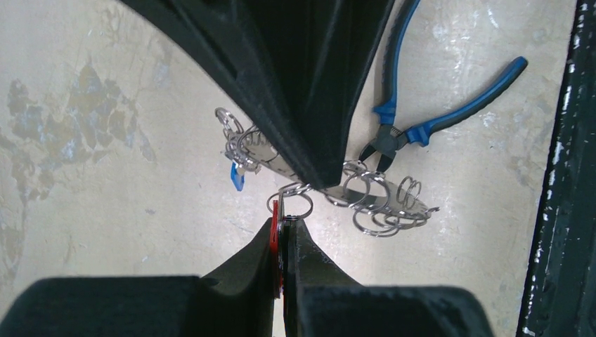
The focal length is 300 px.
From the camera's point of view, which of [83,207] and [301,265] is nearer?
[301,265]

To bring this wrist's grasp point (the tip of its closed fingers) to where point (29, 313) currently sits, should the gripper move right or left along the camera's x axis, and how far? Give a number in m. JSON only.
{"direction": "left", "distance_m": 0.020}

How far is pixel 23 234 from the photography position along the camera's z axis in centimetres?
33.5

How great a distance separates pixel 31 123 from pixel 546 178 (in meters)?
0.506

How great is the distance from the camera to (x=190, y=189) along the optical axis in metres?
0.303

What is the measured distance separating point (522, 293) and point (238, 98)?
0.321 m

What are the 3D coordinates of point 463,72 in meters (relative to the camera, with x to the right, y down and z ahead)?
(0.138, -0.085, 0.258)

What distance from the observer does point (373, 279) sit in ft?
0.963

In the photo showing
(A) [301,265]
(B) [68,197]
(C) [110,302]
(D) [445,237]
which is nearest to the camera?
(C) [110,302]

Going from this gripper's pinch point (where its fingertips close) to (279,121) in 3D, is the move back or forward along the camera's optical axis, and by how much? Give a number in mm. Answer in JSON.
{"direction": "back", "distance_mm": 55}

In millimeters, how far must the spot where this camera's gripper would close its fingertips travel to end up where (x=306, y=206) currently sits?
144

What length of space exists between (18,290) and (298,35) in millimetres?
455

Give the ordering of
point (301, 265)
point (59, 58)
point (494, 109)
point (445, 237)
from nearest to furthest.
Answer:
point (301, 265), point (494, 109), point (445, 237), point (59, 58)

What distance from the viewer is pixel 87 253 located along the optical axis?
32.9 centimetres

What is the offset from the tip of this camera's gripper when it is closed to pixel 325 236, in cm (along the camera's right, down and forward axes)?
(3.0, 4.0, 14.5)

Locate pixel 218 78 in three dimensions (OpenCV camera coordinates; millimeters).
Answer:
(-26, -28, 92)

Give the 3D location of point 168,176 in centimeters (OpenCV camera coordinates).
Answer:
(-13.6, 0.6, 30.4)

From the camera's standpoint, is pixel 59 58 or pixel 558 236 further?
pixel 59 58

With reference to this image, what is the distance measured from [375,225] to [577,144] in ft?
0.596

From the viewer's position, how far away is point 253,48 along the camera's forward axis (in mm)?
73

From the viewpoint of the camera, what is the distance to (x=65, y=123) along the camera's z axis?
310 mm

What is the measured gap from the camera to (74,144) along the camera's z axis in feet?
1.024

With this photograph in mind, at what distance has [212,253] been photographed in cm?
31.0

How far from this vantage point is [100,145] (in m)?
0.309

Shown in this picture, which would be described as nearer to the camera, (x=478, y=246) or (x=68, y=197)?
(x=478, y=246)

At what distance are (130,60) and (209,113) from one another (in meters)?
0.094

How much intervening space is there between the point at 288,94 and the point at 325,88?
0.050ft
